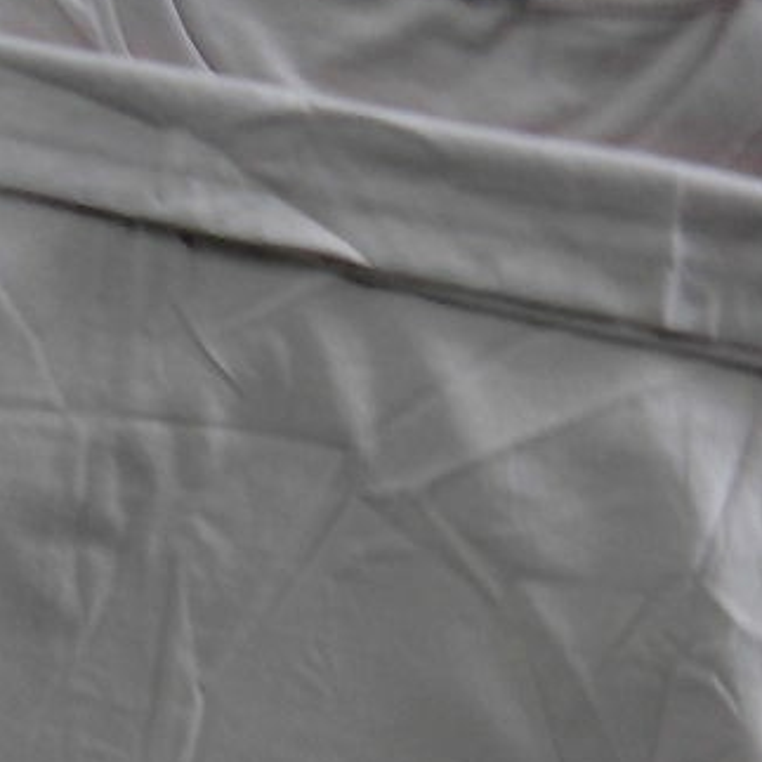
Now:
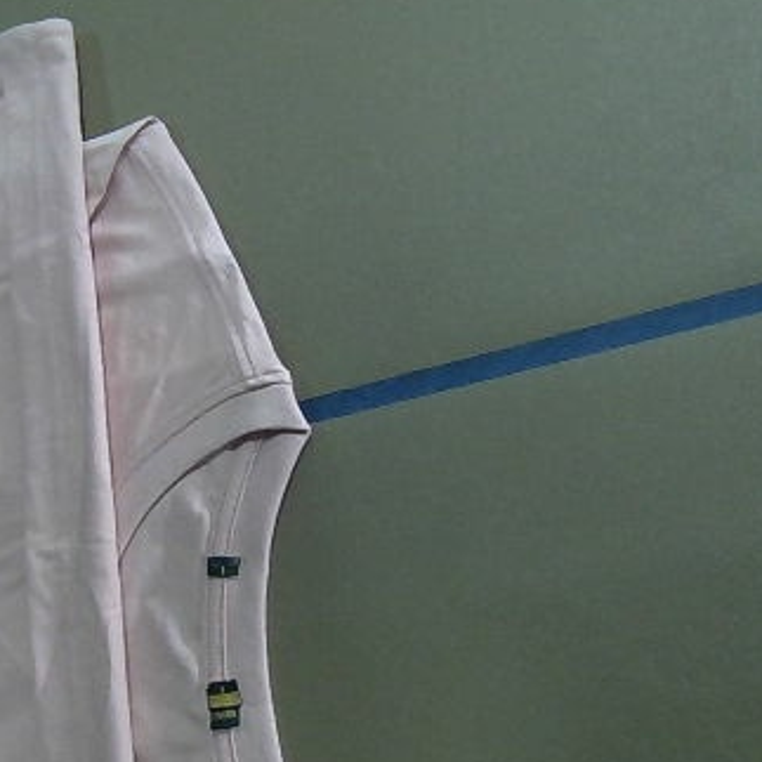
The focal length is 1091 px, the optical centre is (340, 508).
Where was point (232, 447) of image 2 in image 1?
out of view
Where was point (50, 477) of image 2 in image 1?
out of view
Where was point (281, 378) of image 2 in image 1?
out of view
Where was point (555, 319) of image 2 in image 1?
out of view
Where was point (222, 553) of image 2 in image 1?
out of view
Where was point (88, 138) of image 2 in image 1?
out of view
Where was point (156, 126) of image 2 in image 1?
out of view
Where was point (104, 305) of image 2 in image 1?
out of view
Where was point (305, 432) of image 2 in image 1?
out of view
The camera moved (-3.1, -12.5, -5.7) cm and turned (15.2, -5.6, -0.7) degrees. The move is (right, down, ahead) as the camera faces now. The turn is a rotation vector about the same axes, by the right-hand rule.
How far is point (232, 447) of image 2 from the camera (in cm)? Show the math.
Match in image 1: out of view, so can't triangulate
Estimated depth ≈ 41.2 cm
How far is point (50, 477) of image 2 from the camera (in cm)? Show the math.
Match in image 1: out of view, so can't triangulate
Estimated depth ≈ 43.5 cm
